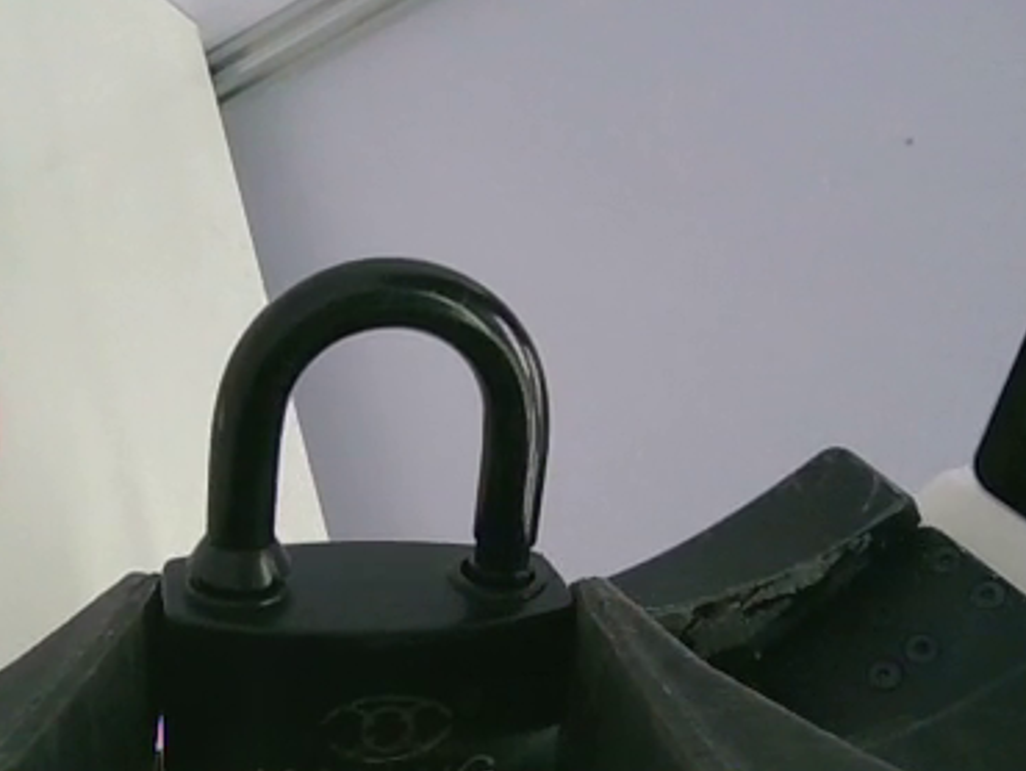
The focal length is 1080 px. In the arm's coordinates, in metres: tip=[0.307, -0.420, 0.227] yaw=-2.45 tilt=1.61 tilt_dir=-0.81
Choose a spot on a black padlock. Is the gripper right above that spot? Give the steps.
Black padlock: at (359, 750)
Where the gripper would land: (365, 607)
Offset right in the picture ≈ -0.005 m
Offset up in the picture ≈ -0.025 m
Picture right, in the arm's axes = (cos(yaw), sin(yaw)) = (cos(-2.45), sin(-2.45)) = (-0.770, -0.638)
Picture up, in the arm's axes = (-sin(yaw), cos(yaw)) = (0.638, -0.770)
Move = offset right · picture right + offset up · picture up = -0.005 · (-0.770, -0.638) + (-0.025) · (0.638, -0.770) = (-0.012, 0.022) m
Goal = tip + move = (0.307, -0.420) + (-0.012, 0.022) = (0.295, -0.398) m
Distance to move = √((-0.012)² + 0.022²) = 0.025 m
Lined up (within 0.02 m)? 0.025 ≥ 0.02, so no
